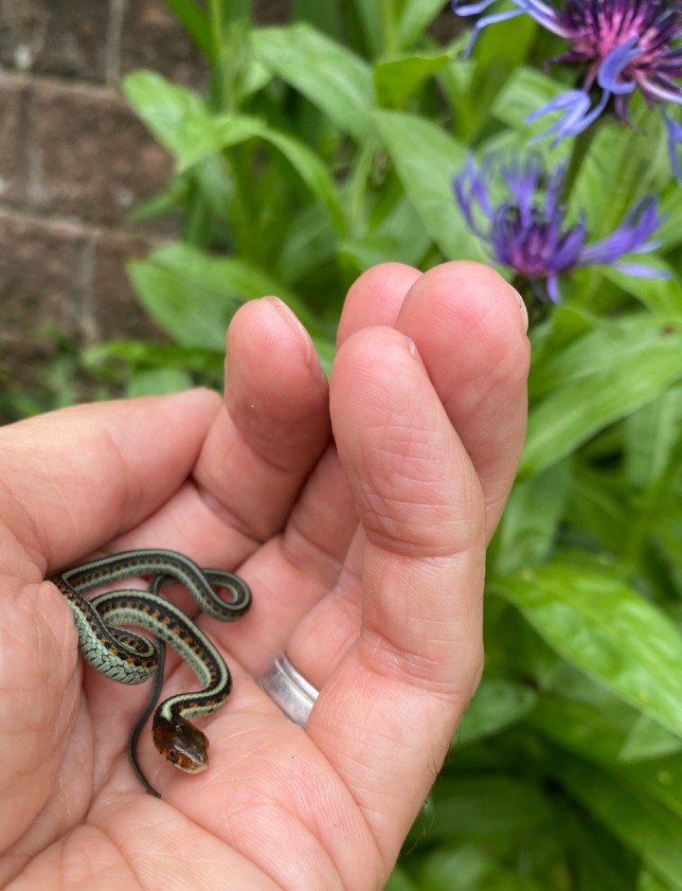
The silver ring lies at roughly 16.4 centimetres from the camera.
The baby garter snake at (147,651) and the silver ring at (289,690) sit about 2.1 centimetres from each other.
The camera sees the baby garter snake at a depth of 16.7 centimetres.
